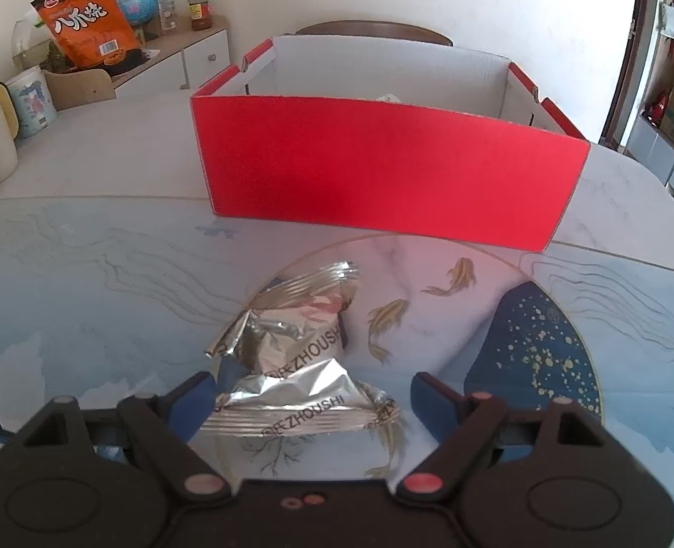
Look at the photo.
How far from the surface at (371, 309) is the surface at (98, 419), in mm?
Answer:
around 189 millimeters
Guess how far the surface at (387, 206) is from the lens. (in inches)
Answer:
around 10.8 inches
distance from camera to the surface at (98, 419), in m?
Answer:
around 0.071 meters
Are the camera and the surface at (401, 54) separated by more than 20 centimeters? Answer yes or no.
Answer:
yes
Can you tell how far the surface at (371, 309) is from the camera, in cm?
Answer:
around 24.2 centimeters
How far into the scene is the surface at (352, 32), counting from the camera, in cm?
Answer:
around 90.2 centimeters
